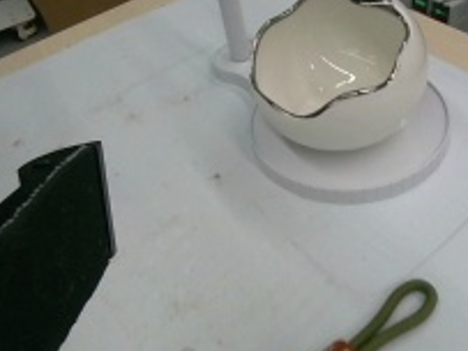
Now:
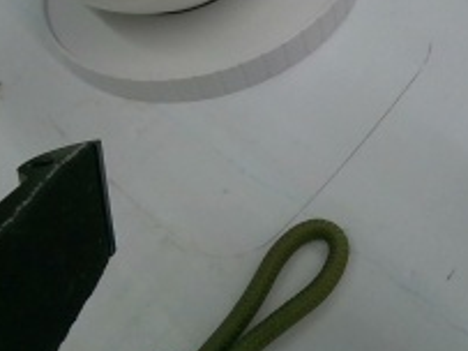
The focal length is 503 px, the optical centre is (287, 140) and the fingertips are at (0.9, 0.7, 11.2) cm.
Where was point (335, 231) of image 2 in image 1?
[429, 287]
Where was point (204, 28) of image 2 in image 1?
[352, 164]
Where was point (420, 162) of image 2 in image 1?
out of view
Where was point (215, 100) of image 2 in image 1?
[356, 206]
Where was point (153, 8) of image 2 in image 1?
[332, 149]
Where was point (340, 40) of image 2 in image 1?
[433, 181]
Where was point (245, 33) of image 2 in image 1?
[378, 170]
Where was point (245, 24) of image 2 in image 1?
[378, 165]
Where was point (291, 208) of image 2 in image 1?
[404, 272]
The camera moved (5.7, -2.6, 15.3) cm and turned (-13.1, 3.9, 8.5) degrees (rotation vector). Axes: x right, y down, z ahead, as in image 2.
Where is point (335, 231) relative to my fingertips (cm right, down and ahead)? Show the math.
In image 1: (429, 287)
Lens distortion: small
Without the rotation = (429, 287) rotated by (13.1, -3.9, -8.5) degrees = (399, 148)
Disparity in y = 148 − 231 = -83 px
Pixels from centre = 148 − 140 = 8 px
Depth = (focal length × move down − pixels from centre × move ahead) ÷ disparity = (503 × (-2.6) − 8 × 15.3) ÷ (-83) = (-1307.8 − 122.4) ÷ (-83) = -1430.2 ÷ (-83) = 17.2 cm
Right of the camera = (x − centre x) × depth ÷ focal length = (335 − 287) × 17.2 ÷ 503 = 1.6 cm
Down from the camera = (y − centre y) × depth ÷ focal length = (231 − 140) × 17.2 ÷ 503 = 3.1 cm
From the fingertips = (right, down, depth) − fingertips = (1.6, 3.1, 17.2) − (0.9, 0.7, 11.2) = (0.7, 2.4, 6.0) cm
Between the fingers? no
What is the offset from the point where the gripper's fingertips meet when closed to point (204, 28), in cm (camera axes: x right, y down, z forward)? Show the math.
In image 1: (352, 164)
Lens distortion: small
Without the rotation = (352, 164) rotated by (13.1, -3.9, -8.5) degrees = (312, 41)
Disparity in x = 312 − 204 = 108 px
Pixels from centre = 312 − 287 = 25 px
Depth = (focal length × move right − pixels from centre × move ahead) ÷ disparity = (503 × 5.7 − 25 × 15.3) ÷ 108 = (2867.1 − 382.5) ÷ 108 = 2484.6 ÷ 108 = 23.0 cm
Right of the camera = (x − centre x) × depth ÷ focal length = (204 − 287) × 23.0 ÷ 503 = -3.8 cm
Down from the camera = (y − centre y) × depth ÷ focal length = (28 − 140) × 23.0 ÷ 503 = -5.1 cm
From the fingertips = (right, down, depth) − fingertips = (-3.8, -5.1, 23.0) − (0.9, 0.7, 11.2) = (-4.7, -5.8, 11.8) cm
Between the fingers? no
